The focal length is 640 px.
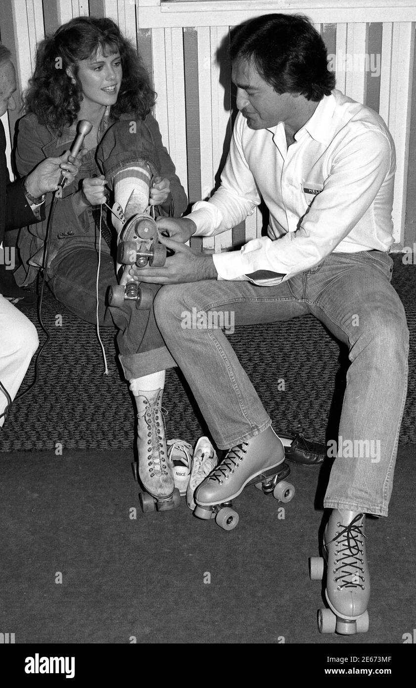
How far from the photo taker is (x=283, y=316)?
5.57 feet

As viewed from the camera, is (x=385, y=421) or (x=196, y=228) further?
(x=196, y=228)

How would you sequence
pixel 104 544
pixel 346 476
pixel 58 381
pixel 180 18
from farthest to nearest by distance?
pixel 180 18 > pixel 58 381 > pixel 104 544 > pixel 346 476

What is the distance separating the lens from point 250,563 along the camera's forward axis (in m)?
1.48

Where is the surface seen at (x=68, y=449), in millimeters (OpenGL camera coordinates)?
(-440, -333, -2008)

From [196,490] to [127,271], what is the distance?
0.56m

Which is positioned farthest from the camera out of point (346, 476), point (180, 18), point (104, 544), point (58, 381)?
point (180, 18)

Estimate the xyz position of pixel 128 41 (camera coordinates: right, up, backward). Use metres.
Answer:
(-0.24, 0.94, -1.97)

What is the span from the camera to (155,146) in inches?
77.5

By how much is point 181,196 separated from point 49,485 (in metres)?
0.94

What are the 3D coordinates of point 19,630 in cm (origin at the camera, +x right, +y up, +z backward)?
(-38, -58, -130)

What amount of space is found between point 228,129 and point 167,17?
0.44 meters

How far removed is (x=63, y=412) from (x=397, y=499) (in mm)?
986

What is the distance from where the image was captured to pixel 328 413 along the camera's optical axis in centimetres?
189

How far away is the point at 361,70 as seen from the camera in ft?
7.57

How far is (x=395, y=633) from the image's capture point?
1.27m

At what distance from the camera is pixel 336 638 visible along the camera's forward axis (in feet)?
4.18

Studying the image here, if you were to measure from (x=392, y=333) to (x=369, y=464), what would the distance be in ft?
0.93

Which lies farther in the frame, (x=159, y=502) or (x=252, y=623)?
(x=159, y=502)

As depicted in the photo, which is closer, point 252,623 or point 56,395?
point 252,623

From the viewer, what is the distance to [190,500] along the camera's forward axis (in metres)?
1.65

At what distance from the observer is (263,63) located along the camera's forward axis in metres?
1.49

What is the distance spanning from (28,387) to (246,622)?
3.03 feet
